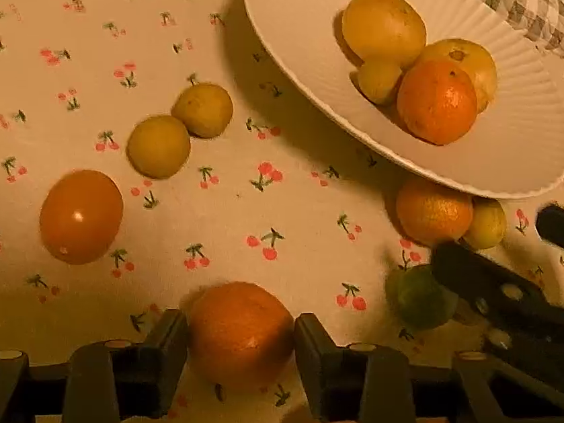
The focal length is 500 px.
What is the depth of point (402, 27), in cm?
24.9
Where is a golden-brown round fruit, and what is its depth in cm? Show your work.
Pixel: (240, 329)
Opposite edges: (240, 282), (240, 391)
Span in the image = 391 − 282 = 109 px
True span ≈ 3.4 cm
Depth = focal length × true span / span in the image = 500 × 3.4 / 109 = 15.6 cm
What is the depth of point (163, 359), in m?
0.109
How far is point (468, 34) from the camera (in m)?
0.300
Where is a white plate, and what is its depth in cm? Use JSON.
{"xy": [517, 150], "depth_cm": 23.9}
